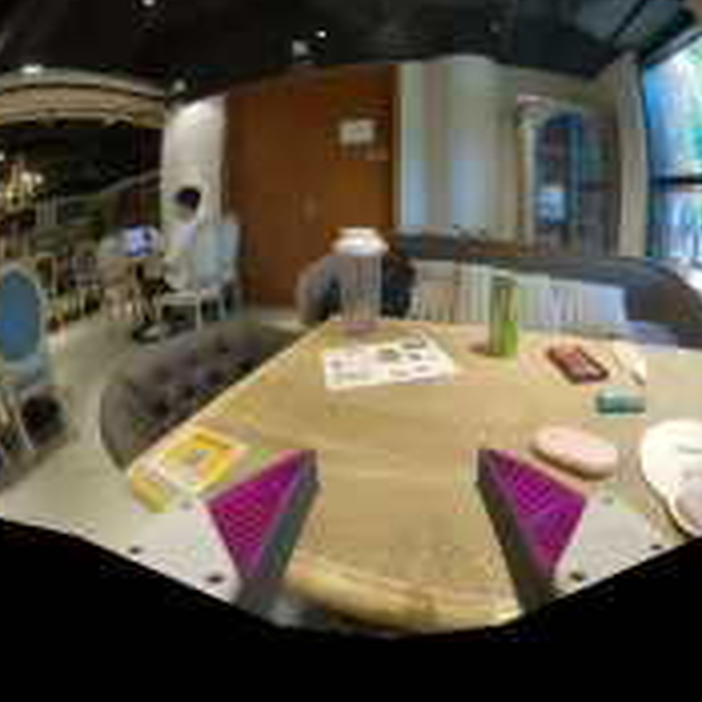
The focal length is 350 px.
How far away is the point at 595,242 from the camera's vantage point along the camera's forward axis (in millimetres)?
2249

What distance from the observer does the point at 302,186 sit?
3.191 metres

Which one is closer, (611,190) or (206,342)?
(206,342)

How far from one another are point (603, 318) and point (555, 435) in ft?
3.499

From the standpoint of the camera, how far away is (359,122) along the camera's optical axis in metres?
2.841

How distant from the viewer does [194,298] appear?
247.8 centimetres

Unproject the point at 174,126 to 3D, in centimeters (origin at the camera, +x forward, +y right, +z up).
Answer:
(316.7, -224.1, 260.2)

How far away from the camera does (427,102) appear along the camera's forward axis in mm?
2555

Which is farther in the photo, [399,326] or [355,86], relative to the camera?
[355,86]

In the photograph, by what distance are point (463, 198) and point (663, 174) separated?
1.748 m

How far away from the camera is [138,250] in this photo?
2.611m

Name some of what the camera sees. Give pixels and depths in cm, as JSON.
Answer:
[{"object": "wooden bench", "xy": [423, 435], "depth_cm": 41.1}, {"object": "paper sheet", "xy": [387, 363], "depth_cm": 60.4}, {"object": "pink mouse", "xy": [575, 451], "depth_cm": 31.6}]

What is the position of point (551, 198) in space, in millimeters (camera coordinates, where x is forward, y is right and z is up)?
(2156, 1501, 1139)

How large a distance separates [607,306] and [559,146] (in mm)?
1788

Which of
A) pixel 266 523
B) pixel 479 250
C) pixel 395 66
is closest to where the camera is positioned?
pixel 266 523

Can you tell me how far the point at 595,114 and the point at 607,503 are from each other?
317.1 cm

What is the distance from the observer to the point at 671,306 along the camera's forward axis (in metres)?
1.053

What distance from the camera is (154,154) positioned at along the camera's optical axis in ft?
14.825
